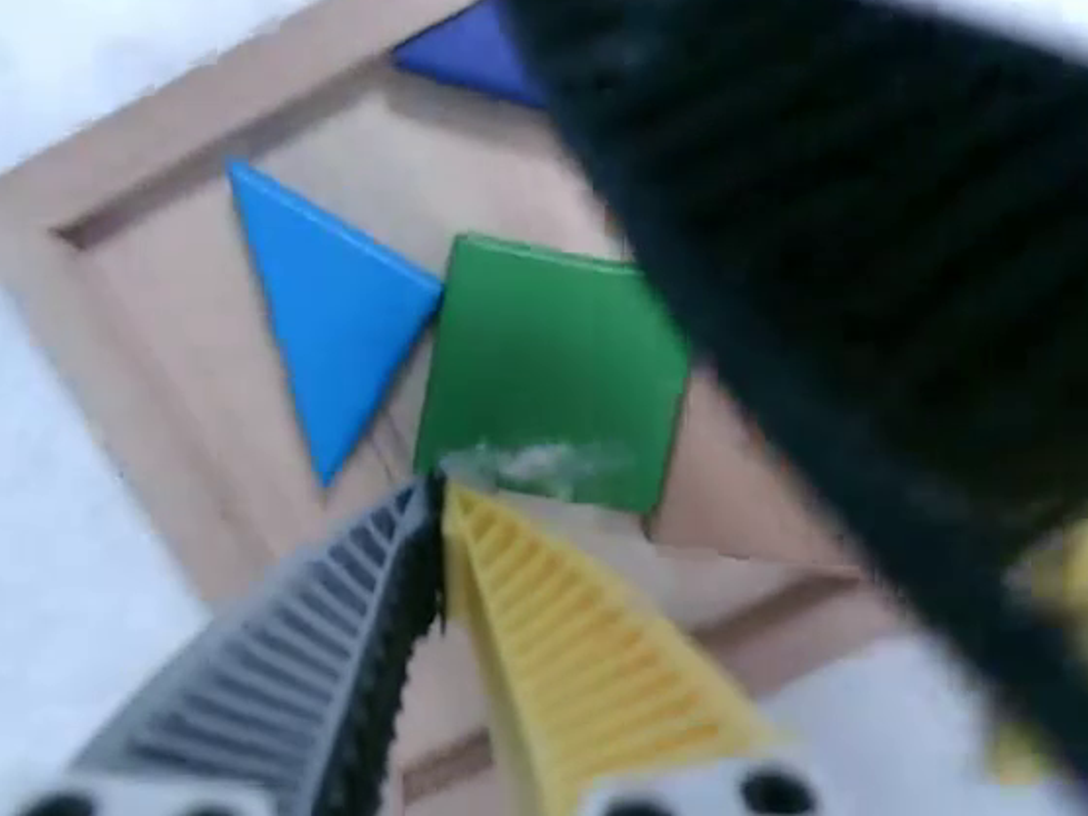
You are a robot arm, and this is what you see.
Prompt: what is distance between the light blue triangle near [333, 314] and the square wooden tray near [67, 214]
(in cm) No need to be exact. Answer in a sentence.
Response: As the crow flies, the light blue triangle near [333, 314] to the square wooden tray near [67, 214] is 4 cm.

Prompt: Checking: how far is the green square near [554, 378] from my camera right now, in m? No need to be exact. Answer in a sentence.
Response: The depth of the green square near [554, 378] is 0.13 m.

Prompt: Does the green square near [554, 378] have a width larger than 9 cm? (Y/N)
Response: N

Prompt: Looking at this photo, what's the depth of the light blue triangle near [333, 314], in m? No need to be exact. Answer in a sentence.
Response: In this image, the depth of the light blue triangle near [333, 314] is roughly 0.13 m.

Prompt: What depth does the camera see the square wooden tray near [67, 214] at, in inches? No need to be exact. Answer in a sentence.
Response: The distance between the lens and the square wooden tray near [67, 214] is 5 in.

